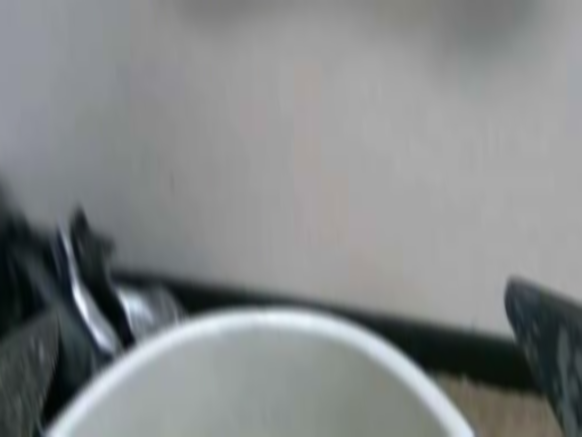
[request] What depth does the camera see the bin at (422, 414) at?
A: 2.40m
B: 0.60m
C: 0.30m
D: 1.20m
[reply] C
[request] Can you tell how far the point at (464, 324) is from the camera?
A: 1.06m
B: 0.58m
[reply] B
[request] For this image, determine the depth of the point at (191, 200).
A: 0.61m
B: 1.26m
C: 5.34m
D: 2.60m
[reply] A
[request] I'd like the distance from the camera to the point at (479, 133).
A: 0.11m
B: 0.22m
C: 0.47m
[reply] C
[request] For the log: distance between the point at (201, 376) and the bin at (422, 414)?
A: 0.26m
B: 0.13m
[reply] B
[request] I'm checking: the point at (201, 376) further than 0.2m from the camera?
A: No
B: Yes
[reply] B
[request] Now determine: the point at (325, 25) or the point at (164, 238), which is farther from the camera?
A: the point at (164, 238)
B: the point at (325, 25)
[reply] A
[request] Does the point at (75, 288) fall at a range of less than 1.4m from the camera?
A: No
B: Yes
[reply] B
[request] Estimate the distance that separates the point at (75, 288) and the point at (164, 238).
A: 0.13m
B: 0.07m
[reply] A
